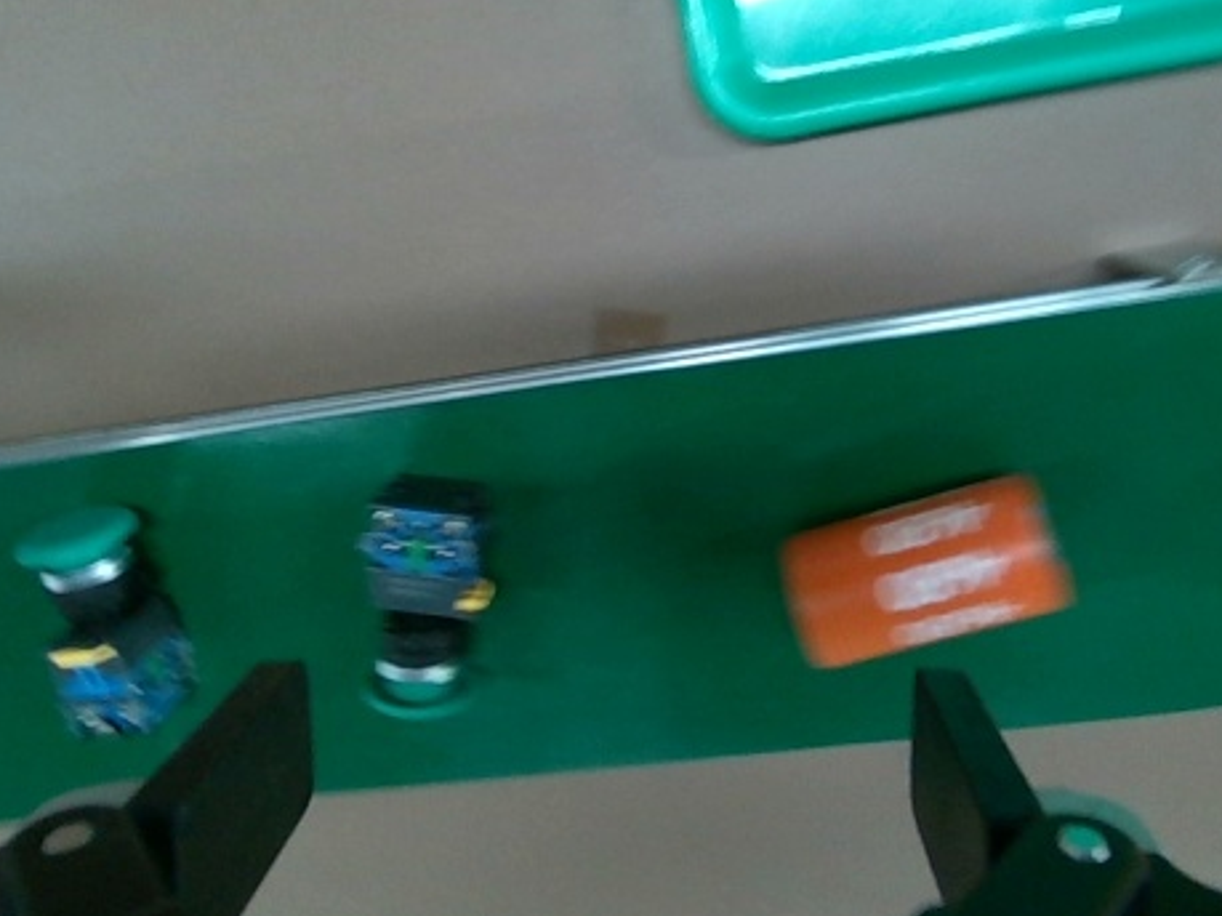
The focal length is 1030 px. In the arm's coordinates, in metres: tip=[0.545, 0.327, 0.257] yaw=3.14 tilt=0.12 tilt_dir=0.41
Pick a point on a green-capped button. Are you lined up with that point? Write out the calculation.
Green-capped button: at (86, 536)
Going straight down, the gripper lands at: (712, 408)
Error right in the picture ≈ -0.219 m
Error up in the picture ≈ -0.044 m
Picture right, in the arm's axes = (cos(yaw), sin(yaw)) = (cos(3.14), sin(3.14)) = (-1.000, 0.002)
Picture up, in the arm's axes = (-sin(yaw), cos(yaw)) = (-0.002, -1.000)
Move = error right × picture right + error up × picture up = -0.219 × (-1.000, 0.002) + (-0.044) × (-0.002, -1.000) = (0.219, 0.044) m
Goal = tip + move = (0.545, 0.327) + (0.219, 0.044) = (0.764, 0.371) m
Distance to move = √(0.219² + 0.044²) = 0.223 m
Lined up (within 0.02 m)? 0.223 ≥ 0.02, so no
